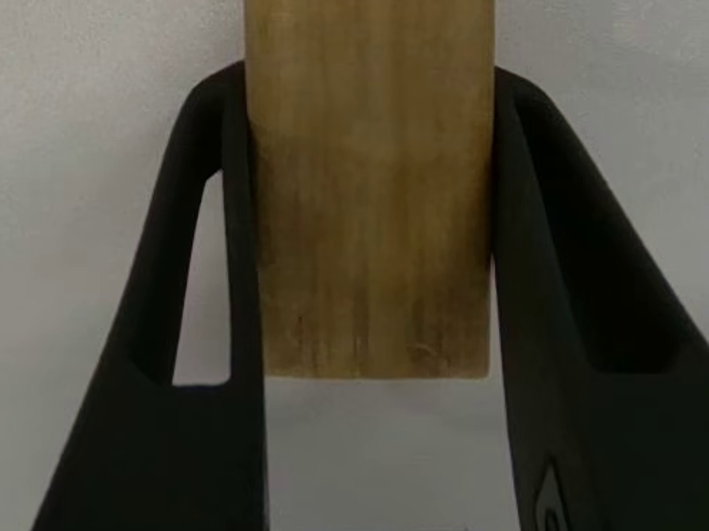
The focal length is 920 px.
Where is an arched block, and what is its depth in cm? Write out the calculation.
Pixel: (368, 39)
Edge pixels: (248, 129), (492, 129)
Size in pixels = 492 - 248 = 244 px
Real size: about 2.8 cm
Depth = focal length * real size / size in pixels = 920 * 2.8 / 244 = 10.6 cm
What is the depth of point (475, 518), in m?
0.147
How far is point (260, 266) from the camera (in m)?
0.111
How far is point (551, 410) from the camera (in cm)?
7.9
